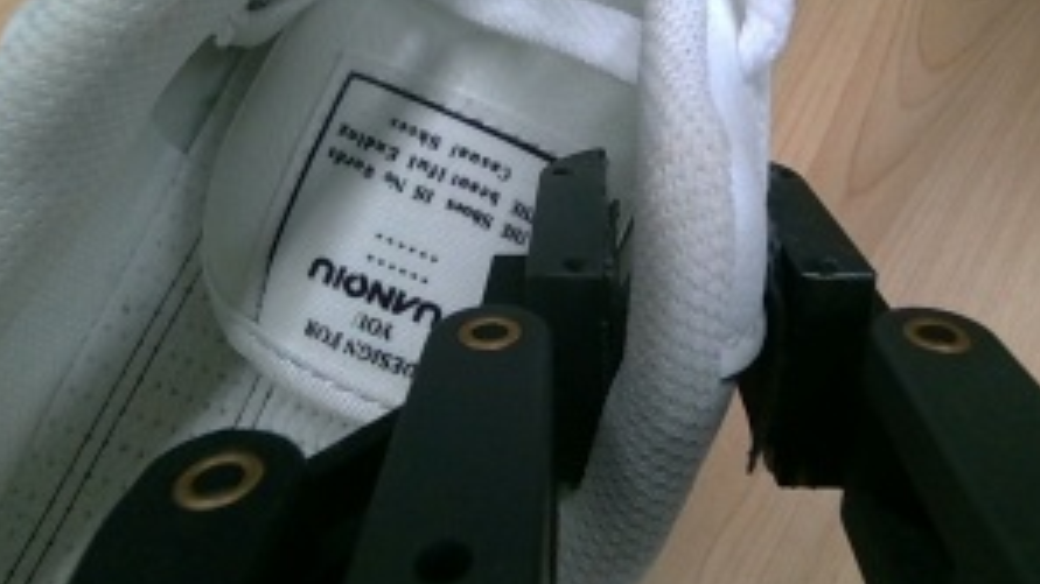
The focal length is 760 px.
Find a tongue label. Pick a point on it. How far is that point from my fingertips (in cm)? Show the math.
Where the fingertips would meet: pixel (656, 219), depth: about 11.2 cm
Tongue label: pixel (414, 187), depth: about 10.1 cm
Ahead = object depth - fingertip depth = 10.1 - 11.2 = -1.1 cm
Right of the fingertips: about -3.3 cm
Down from the fingertips: about -0.5 cm
Straight-line distance = sqrt(ahead^2 + right^2 + down^2) = sqrt((-1.1)^2 + (-3.3)^2 + (-0.5)^2) = 3.5 cm
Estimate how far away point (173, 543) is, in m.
0.052
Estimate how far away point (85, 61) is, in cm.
8.0
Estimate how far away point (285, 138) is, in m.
0.102
